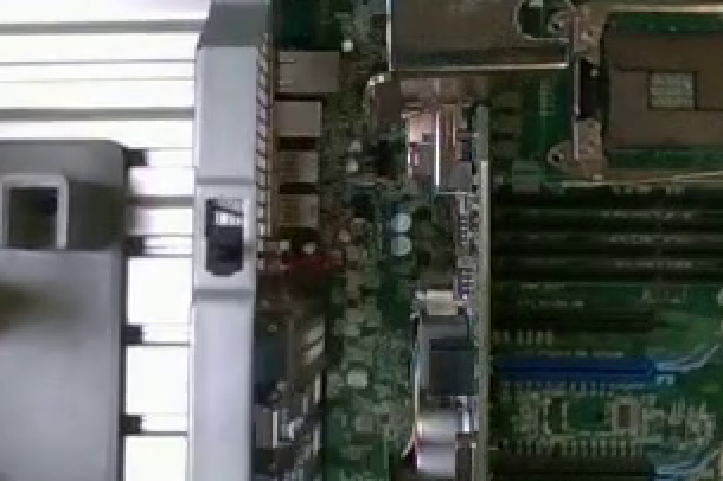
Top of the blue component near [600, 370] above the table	19 mm.
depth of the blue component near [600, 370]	382 mm.
